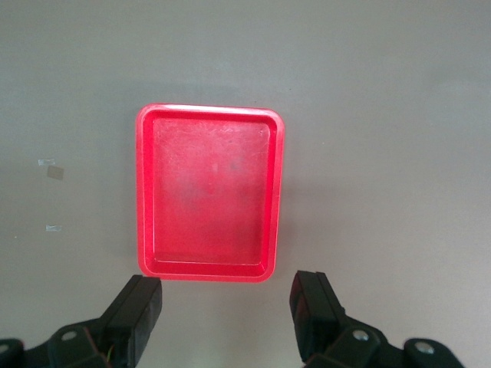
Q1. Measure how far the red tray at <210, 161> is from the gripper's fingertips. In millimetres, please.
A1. From the fingertips, the distance to the red tray at <210, 161> comes to 422mm.

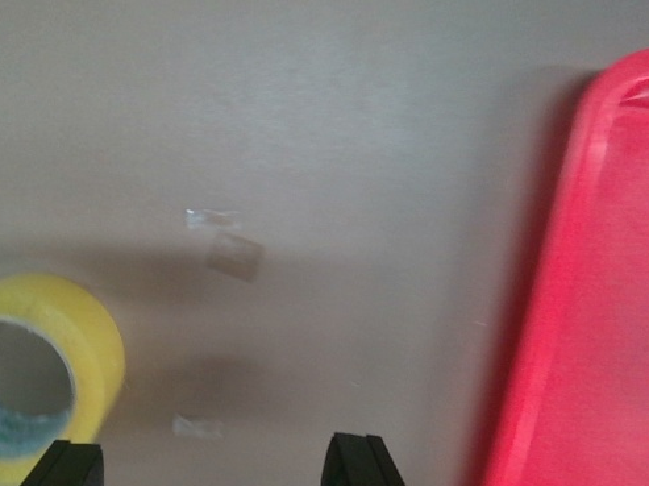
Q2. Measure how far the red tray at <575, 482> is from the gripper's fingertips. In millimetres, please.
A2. From the fingertips, the distance to the red tray at <575, 482> comes to 284mm.

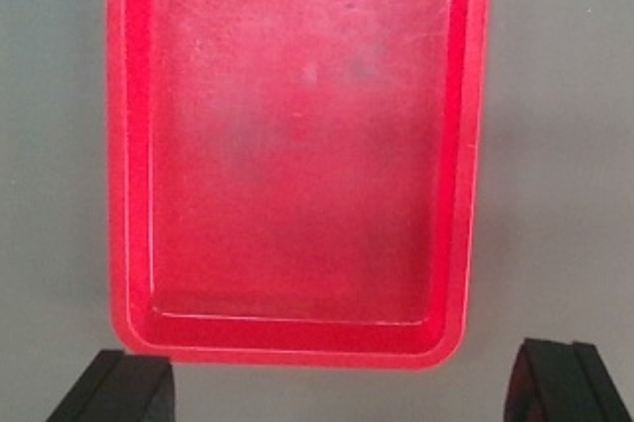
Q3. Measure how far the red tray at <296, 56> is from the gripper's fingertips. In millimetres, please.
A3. From the fingertips, the distance to the red tray at <296, 56> comes to 423mm.

